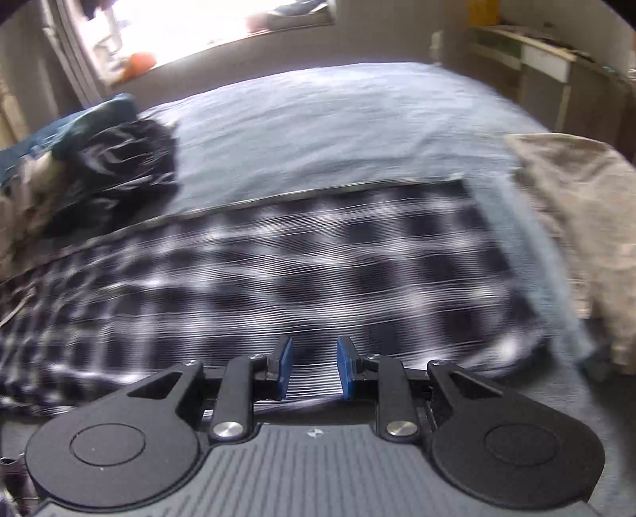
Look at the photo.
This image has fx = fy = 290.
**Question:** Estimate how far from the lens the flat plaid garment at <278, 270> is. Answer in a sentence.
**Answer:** The distance between the lens and the flat plaid garment at <278, 270> is 270 millimetres.

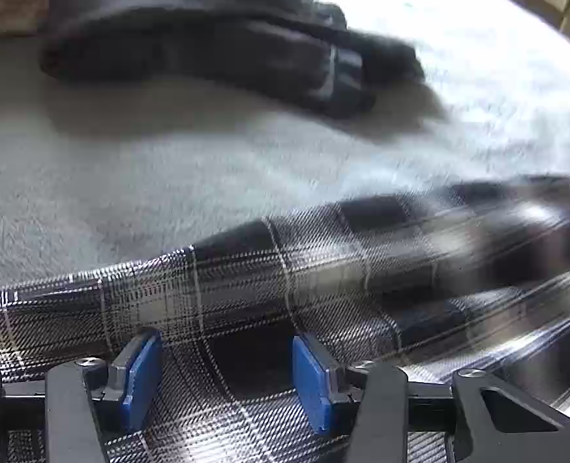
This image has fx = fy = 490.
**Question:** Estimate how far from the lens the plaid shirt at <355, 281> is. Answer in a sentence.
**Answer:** The distance between the lens and the plaid shirt at <355, 281> is 187 millimetres.

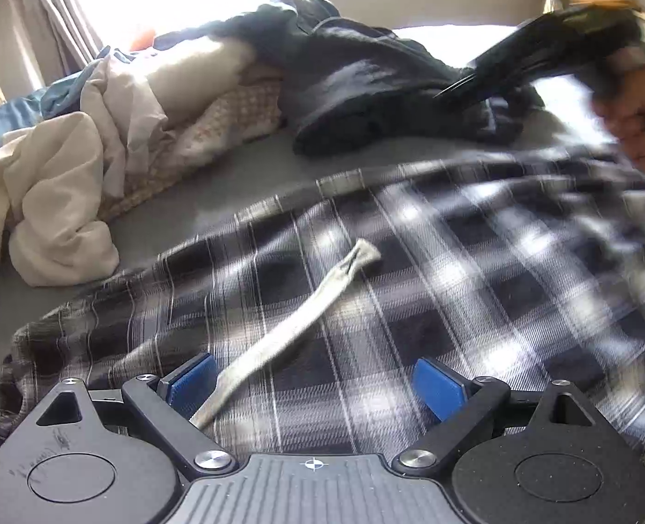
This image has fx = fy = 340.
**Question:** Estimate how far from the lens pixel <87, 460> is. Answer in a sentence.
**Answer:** The distance between the lens and pixel <87, 460> is 48 millimetres.

